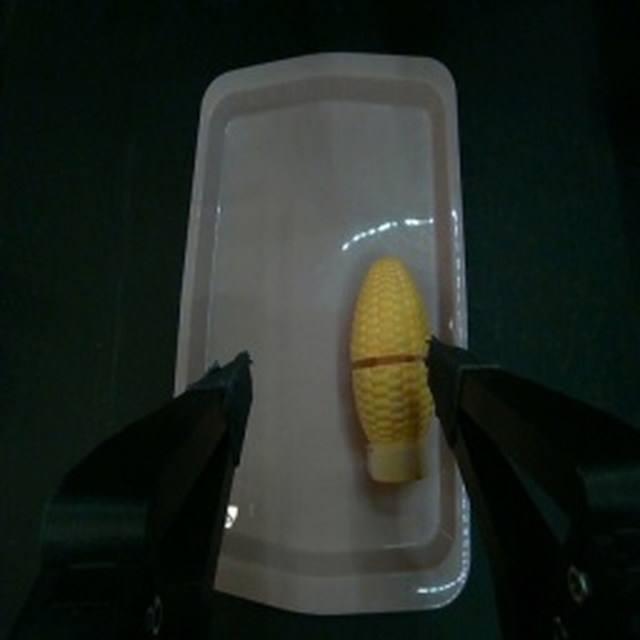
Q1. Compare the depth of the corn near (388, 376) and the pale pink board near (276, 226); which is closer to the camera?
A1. The corn.

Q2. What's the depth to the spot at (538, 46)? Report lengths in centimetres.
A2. Approximately 23.0 centimetres.

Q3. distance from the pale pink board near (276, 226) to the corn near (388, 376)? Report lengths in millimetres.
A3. Approximately 93 millimetres.

